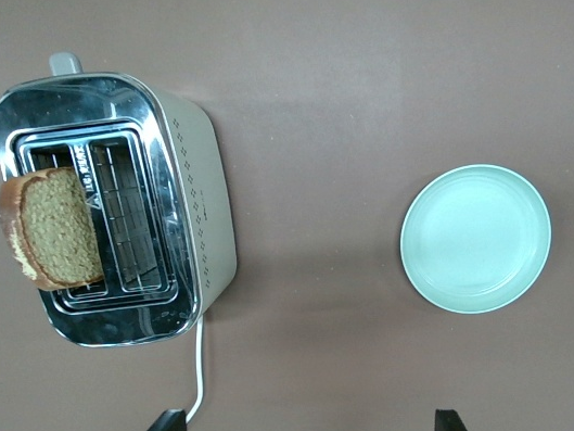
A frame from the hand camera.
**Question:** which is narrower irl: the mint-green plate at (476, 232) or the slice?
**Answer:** the slice

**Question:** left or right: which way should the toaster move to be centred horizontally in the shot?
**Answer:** right

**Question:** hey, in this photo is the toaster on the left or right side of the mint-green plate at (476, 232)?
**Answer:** left

